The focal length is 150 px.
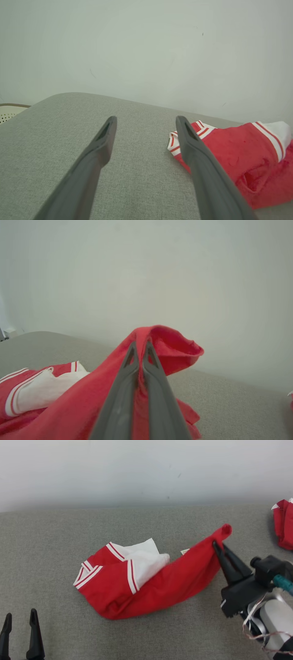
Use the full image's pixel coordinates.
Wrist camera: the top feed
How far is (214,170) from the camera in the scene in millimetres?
65

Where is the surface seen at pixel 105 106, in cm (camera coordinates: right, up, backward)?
(-10.5, 0.9, -38.0)

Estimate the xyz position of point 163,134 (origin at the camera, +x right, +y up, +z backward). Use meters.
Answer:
(0.034, -0.050, -0.304)

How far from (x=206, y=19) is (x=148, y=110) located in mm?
368

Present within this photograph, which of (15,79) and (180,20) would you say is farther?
(15,79)

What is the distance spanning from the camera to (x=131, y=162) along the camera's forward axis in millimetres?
230

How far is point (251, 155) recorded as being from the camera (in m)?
0.194

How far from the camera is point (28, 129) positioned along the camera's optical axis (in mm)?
266

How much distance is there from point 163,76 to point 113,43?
21.7 cm

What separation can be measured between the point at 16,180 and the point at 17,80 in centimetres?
59.9

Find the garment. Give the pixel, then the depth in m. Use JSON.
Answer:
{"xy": [254, 159], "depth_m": 0.191}

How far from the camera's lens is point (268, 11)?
0.465 m

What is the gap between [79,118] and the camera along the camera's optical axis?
0.313 metres

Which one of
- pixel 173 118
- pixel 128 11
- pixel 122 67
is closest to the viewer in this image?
pixel 173 118

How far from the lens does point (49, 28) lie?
20.05 inches

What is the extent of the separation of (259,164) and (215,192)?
178 mm

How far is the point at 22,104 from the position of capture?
25.20 inches

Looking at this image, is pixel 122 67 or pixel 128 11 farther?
pixel 122 67
